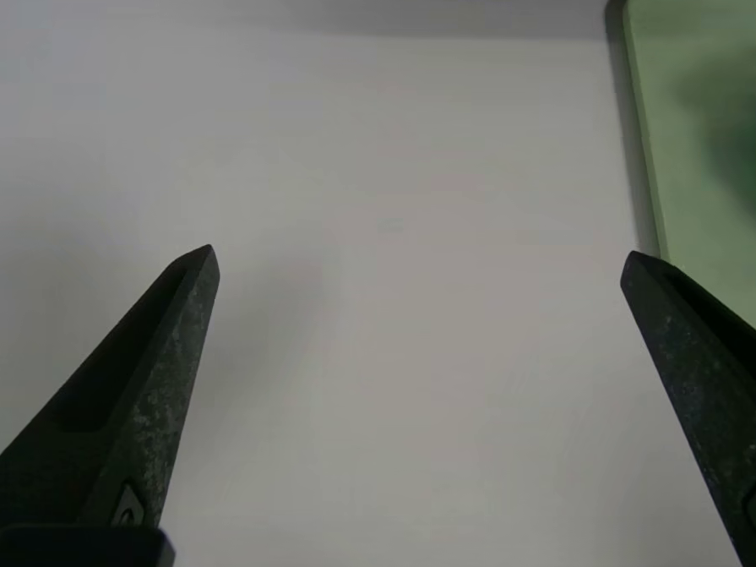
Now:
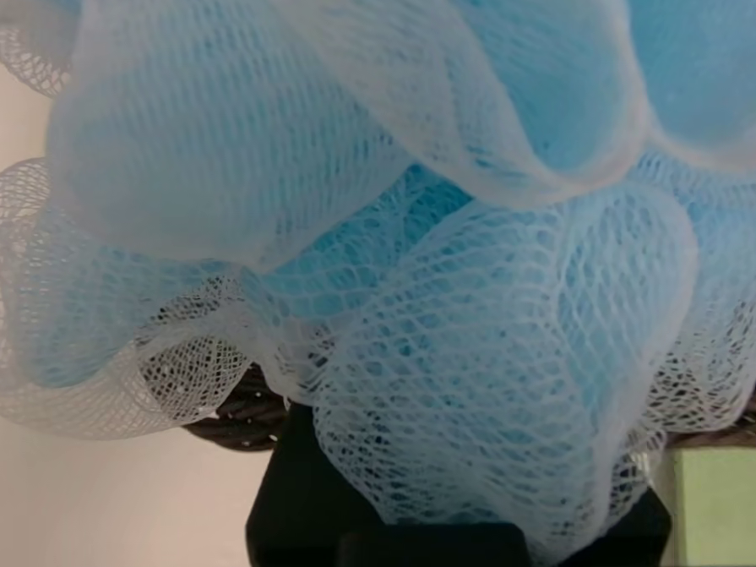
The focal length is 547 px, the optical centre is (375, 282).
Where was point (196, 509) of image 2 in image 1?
[250, 98]
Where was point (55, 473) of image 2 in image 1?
[120, 72]
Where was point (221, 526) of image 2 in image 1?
[272, 111]
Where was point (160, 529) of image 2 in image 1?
[216, 114]
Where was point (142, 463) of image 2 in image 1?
[203, 65]
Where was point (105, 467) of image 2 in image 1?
[168, 68]
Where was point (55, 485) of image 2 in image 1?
[119, 81]
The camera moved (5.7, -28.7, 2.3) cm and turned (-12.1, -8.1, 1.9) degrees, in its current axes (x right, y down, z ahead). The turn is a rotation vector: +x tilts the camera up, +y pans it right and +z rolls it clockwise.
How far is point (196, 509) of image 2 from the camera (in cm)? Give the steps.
Match in image 1: (250, 98)
Lens distortion: small
With the camera's turn undone = (250, 98) rotated by (12.1, 8.1, -1.9) degrees = (313, -33)
Disparity in y = -33 - 509 = -542 px
Pixels from centre = -33 - 282 = -315 px
Depth = (focal length × move down - pixels from centre × move ahead) / disparity = (547 × (-28.7) - (-315) × 2.3) / (-542) = (-15698.9 - (-724.5)) / (-542) = -14974.4 / (-542) = 27.6 cm
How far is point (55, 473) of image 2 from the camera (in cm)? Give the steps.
Match in image 1: (120, 72)
Lens distortion: small
With the camera's turn undone = (120, 72) rotated by (12.1, 8.1, -1.9) degrees = (178, -49)
Disparity in y = -49 - 473 = -522 px
Pixels from centre = -49 - 282 = -331 px
Depth = (focal length × move down - pixels from centre × move ahead) / disparity = (547 × (-28.7) - (-331) × 2.3) / (-522) = (-15698.9 - (-761.3)) / (-522) = -14937.6 / (-522) = 28.6 cm
